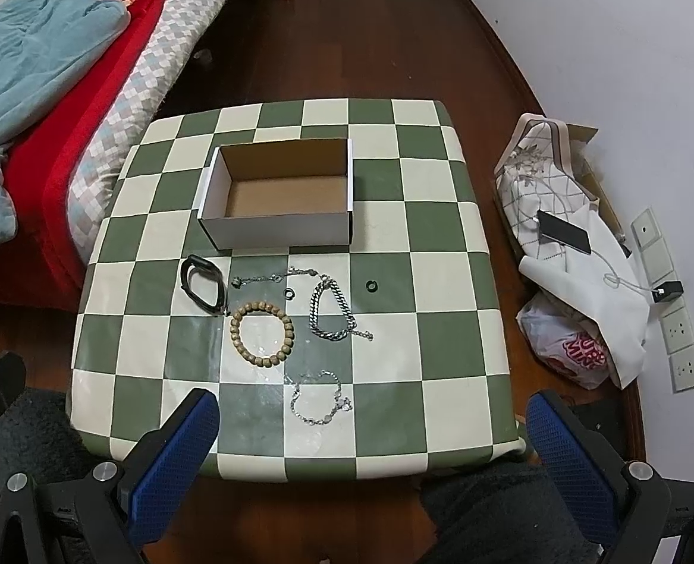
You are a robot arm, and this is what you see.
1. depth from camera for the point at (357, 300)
438 mm
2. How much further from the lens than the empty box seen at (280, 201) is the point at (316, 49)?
923 mm
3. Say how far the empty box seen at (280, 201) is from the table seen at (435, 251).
222 mm
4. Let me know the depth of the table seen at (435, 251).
465 mm
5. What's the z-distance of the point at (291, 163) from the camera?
492 mm
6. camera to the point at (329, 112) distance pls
581 mm
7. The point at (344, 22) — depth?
1546 mm
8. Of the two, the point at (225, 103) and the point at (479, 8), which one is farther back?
the point at (479, 8)
